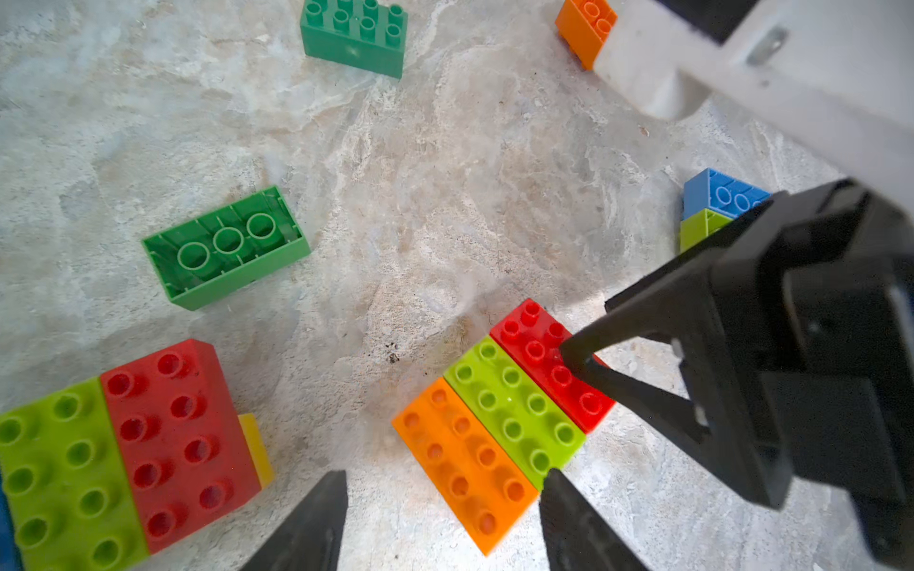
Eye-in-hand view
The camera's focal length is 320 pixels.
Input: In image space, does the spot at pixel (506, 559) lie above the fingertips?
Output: No.
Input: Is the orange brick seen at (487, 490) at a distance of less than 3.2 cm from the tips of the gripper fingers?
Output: No.
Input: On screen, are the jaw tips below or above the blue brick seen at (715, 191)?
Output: Below.
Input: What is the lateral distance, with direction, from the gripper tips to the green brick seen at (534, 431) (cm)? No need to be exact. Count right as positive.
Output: +4
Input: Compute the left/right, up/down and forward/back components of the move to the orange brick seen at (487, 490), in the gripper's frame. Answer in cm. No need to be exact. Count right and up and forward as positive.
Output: (+2, -4, +2)
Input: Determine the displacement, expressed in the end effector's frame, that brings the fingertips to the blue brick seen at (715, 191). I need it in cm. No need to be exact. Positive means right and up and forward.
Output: (+19, +5, +17)
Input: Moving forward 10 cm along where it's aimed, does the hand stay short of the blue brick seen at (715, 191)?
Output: Yes.
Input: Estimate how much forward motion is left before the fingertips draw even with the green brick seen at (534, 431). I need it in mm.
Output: 38
